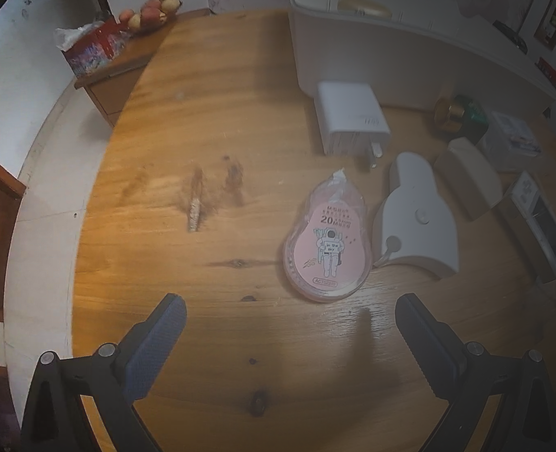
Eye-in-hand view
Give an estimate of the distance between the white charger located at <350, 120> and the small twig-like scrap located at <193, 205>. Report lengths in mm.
about 116 mm
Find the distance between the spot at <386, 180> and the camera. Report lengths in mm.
about 160 mm
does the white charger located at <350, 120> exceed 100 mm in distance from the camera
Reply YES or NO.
YES
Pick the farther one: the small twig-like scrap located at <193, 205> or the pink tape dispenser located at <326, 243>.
the small twig-like scrap
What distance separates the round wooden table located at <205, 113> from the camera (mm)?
about 188 mm
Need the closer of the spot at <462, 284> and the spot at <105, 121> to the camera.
the spot at <462, 284>
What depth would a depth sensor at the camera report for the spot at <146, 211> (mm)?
about 156 mm
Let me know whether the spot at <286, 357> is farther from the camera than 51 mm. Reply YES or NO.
YES
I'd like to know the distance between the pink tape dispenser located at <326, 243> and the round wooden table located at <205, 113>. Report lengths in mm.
about 147 mm
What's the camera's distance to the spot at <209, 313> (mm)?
about 130 mm
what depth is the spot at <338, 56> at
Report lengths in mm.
about 140 mm
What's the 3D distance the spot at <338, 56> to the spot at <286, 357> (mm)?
about 192 mm
